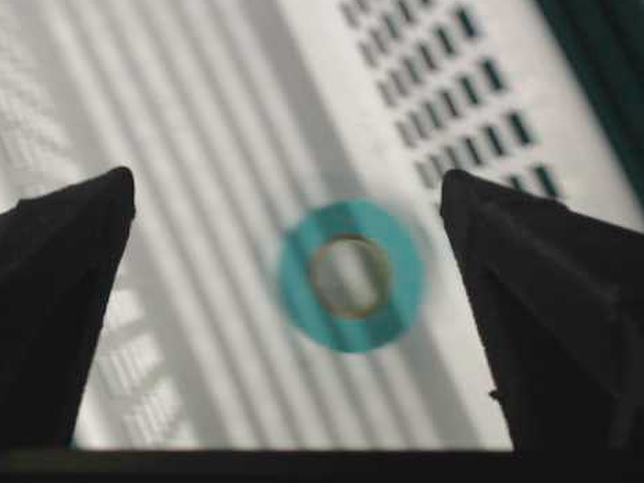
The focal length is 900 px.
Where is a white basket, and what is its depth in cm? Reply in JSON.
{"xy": [188, 31], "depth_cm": 33.7}
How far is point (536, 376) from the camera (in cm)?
12.3
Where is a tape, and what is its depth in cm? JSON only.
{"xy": [349, 222], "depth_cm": 32.1}
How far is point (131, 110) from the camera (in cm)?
33.1
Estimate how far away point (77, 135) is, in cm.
32.7
